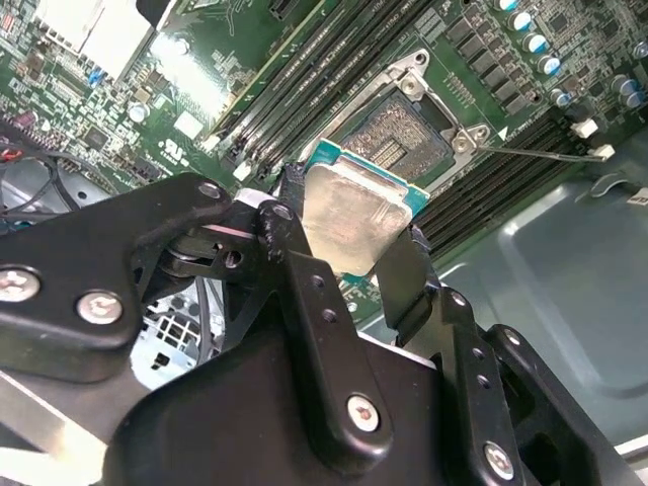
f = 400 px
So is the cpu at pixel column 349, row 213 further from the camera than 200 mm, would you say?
No.

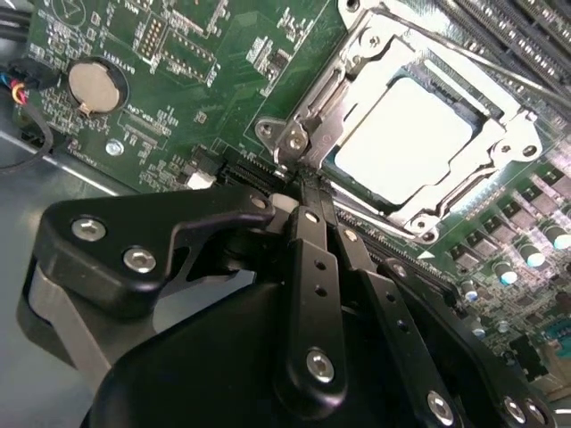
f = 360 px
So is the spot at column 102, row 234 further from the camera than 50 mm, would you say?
Yes.

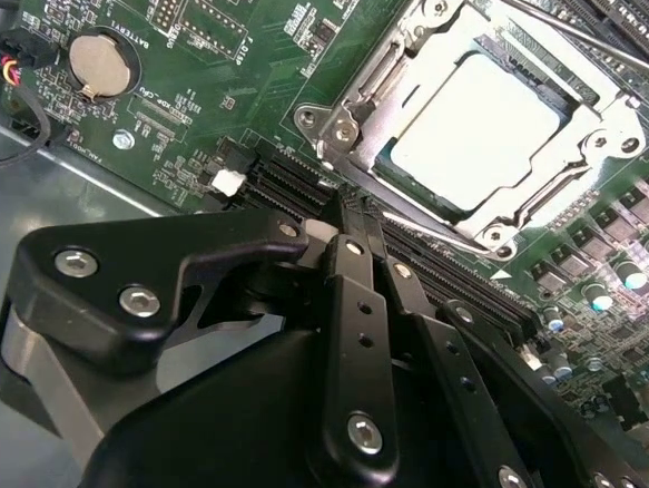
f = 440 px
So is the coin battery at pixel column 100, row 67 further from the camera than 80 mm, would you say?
Yes.

